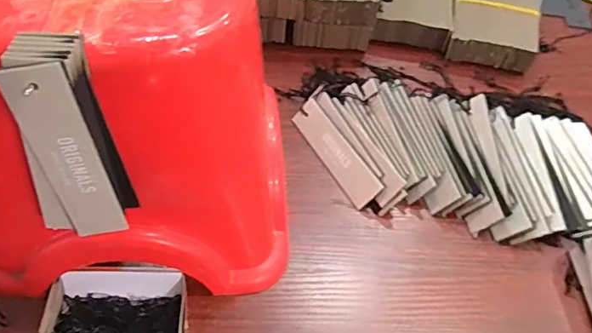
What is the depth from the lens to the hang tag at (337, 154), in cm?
48.7
